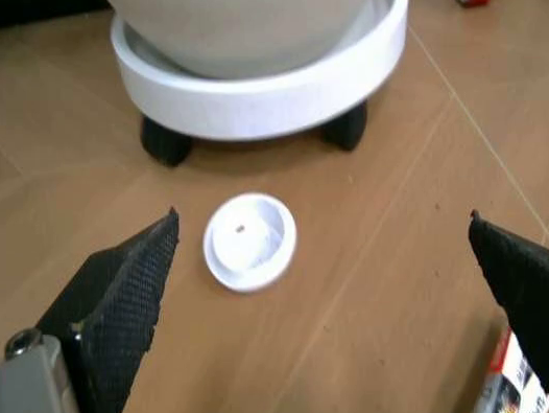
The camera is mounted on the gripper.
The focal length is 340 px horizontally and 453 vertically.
the slim tube-like wrapper seen at <507, 395> z-depth	224 millimeters
the surface at <141, 400> distance from viewpoint	292 millimeters
estimated depth of the surface at <332, 410>	270 millimeters
the surface at <316, 191> depth	400 millimeters
the surface at <4, 60> depth from viewpoint	697 millimeters
the surface at <257, 326> depth estimate	317 millimeters
